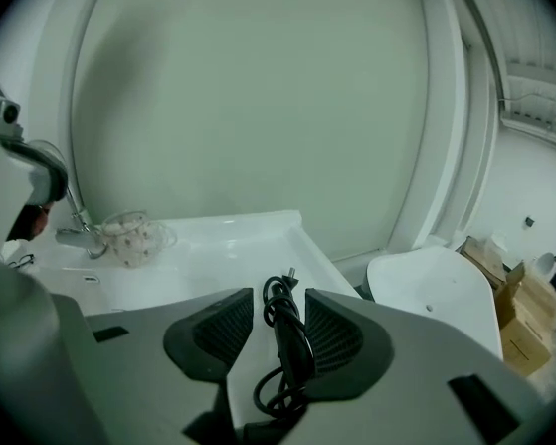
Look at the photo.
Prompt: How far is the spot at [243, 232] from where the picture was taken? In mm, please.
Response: Approx. 340 millimetres

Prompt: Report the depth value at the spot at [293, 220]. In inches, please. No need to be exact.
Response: Approx. 15 inches

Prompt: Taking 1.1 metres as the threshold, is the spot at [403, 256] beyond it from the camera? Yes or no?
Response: No

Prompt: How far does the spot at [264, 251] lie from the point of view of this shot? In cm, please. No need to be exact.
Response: Approx. 32 centimetres

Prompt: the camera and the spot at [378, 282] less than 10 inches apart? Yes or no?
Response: No

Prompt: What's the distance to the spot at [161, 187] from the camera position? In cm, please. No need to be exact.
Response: Approx. 37 centimetres

